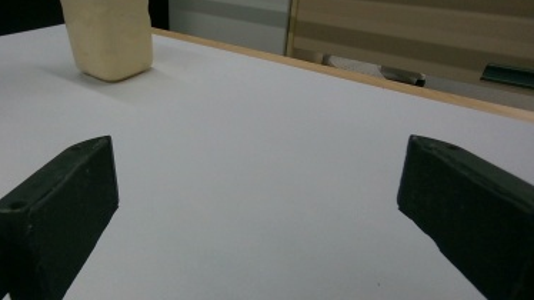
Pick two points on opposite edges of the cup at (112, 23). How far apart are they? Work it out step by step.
Physical size ≈ 9.7 cm
Endpoints: (68, 29), (150, 19)
Apparent size = sqrt((150 - 68)^2 + (29 - 19)^2) = 83 px
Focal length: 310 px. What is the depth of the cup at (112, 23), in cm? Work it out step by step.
Depth = focal length * physical size / apparent size = 310 * 9.7 / 83 = 36.2 cm
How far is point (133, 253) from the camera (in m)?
0.177
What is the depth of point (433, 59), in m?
1.251
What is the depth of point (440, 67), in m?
1.250
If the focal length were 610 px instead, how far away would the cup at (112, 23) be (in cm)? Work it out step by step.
Depth = focal length * physical size / apparent size = 610 * 9.7 / 83 = 71.3 cm
